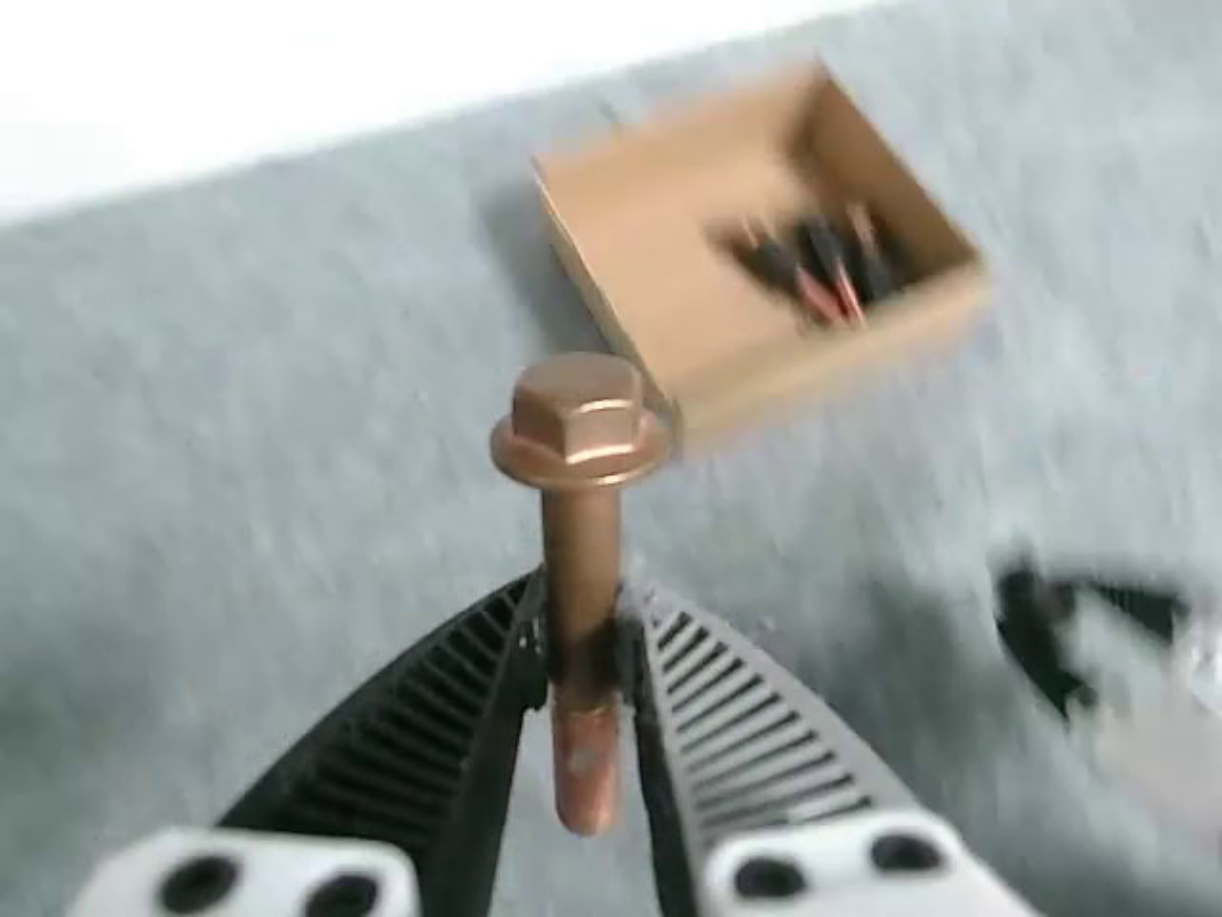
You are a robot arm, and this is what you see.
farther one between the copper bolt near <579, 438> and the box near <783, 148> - The box
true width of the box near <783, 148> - 16.2 cm
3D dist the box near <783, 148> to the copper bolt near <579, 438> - 40.7 cm
